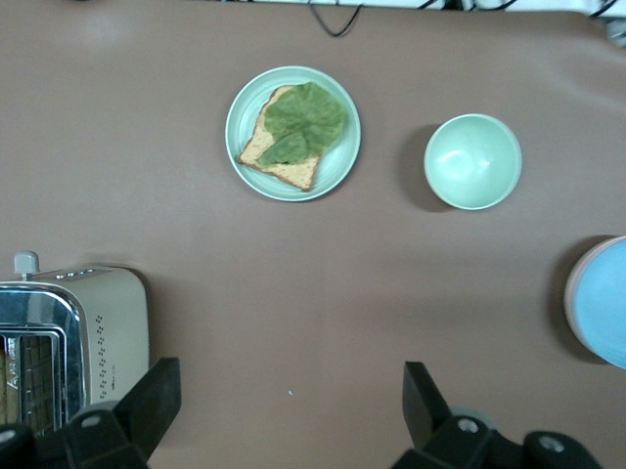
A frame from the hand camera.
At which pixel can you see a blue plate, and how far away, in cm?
x=606, y=303, 58.0 cm
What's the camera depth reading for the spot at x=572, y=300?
Approximately 56.6 cm.
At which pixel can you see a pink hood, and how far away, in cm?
No pink hood in view.
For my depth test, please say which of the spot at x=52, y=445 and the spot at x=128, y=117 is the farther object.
The spot at x=128, y=117.
